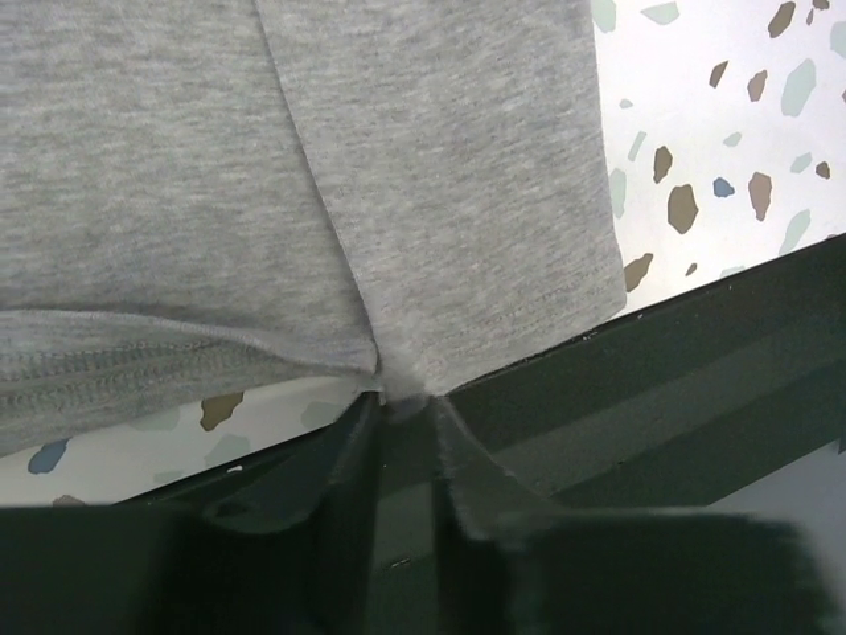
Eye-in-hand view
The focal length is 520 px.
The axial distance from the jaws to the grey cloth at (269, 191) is 37 millimetres.
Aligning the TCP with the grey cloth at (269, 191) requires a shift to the left.
